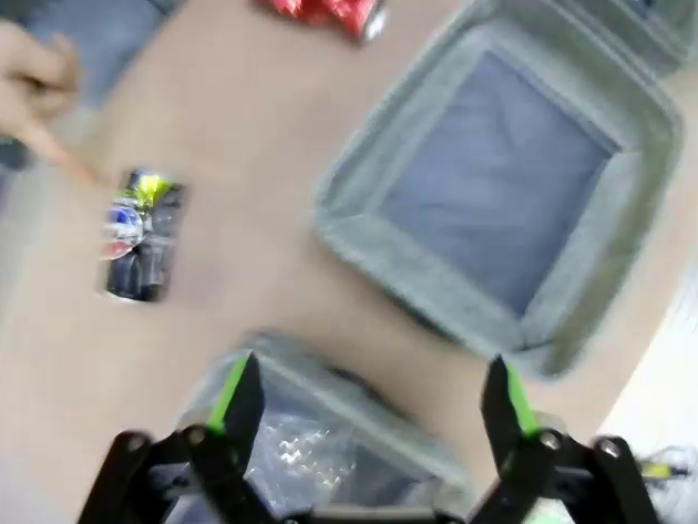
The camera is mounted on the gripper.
The distance between the lens and the black can at (143, 234) is 29.4 cm.
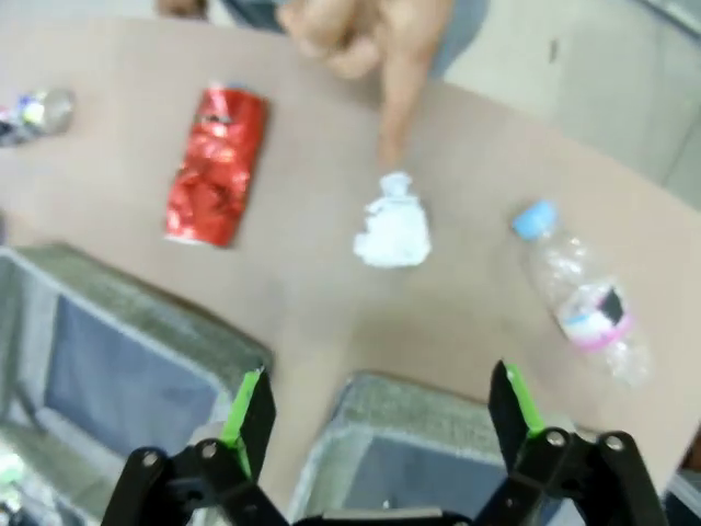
The distance between the lens and point (514, 102) is 111.4 cm.
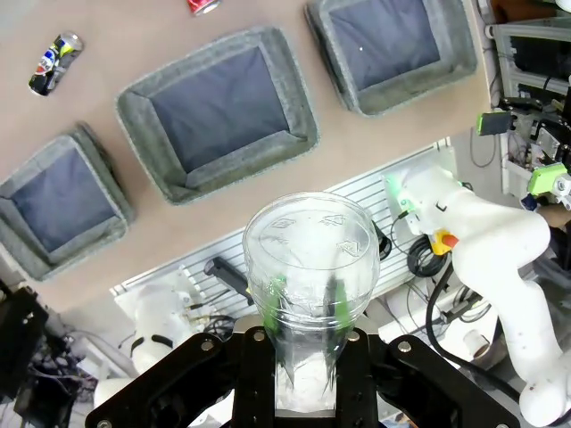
The distance between the lens and point (426, 283) is 103.7 cm.
